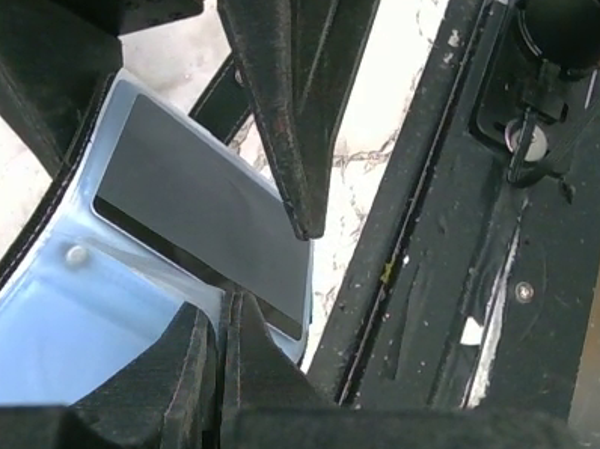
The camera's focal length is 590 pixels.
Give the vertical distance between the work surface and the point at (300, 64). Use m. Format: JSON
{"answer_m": 0.163}

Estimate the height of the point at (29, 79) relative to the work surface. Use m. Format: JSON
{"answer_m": 0.127}

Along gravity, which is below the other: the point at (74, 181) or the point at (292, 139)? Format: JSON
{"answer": "point at (74, 181)"}

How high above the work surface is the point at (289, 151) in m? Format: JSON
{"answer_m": 0.160}

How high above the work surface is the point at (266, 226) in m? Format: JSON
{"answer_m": 0.097}

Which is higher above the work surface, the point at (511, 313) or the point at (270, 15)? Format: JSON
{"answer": "point at (270, 15)"}

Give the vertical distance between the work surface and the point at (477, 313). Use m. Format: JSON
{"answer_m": 0.000}

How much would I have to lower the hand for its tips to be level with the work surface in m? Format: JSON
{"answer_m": 0.147}

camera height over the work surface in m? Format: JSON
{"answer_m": 0.293}

